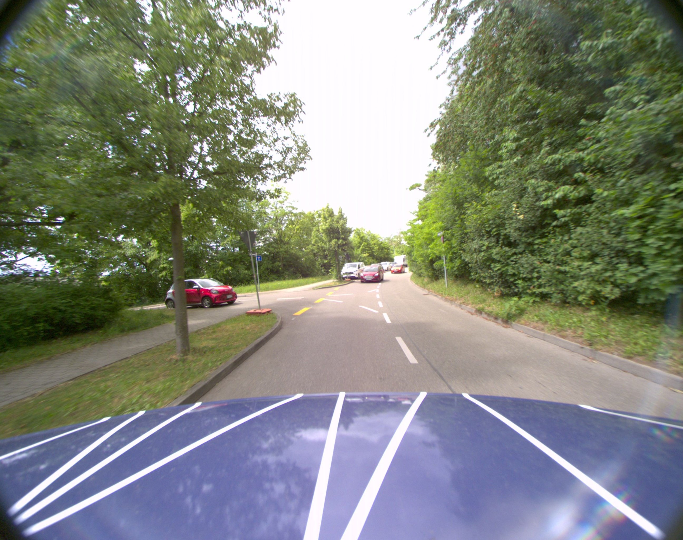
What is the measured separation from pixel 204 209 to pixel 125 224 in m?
1.28

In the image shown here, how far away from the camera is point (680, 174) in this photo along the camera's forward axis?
10.4 ft

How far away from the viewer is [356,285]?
820 inches

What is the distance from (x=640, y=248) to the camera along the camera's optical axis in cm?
348

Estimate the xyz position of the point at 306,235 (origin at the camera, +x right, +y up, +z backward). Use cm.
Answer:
(-499, 514, -3320)

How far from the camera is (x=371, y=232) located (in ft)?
194

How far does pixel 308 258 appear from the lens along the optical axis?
115 feet

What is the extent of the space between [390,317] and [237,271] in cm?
2246

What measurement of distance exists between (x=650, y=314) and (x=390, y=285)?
16.4 meters

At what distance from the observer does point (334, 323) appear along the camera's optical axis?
7492 mm

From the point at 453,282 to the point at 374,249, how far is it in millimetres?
44136

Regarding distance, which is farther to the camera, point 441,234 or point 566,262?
point 441,234

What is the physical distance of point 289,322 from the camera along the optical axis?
7852 millimetres

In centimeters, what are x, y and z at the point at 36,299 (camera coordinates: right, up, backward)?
(-751, -65, -589)

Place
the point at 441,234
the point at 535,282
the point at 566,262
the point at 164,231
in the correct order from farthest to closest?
1. the point at 441,234
2. the point at 535,282
3. the point at 566,262
4. the point at 164,231

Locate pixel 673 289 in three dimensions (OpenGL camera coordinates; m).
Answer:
(4.30, -0.21, -3.12)

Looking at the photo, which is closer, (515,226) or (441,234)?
(515,226)

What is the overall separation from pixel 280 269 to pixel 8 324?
1003 inches

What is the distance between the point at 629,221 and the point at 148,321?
11.5 meters

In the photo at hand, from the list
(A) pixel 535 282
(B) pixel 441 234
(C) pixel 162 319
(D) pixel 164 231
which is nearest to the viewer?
(D) pixel 164 231

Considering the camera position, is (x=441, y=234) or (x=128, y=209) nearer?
(x=128, y=209)

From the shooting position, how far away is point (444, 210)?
9995 mm

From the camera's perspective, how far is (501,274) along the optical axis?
6.65m
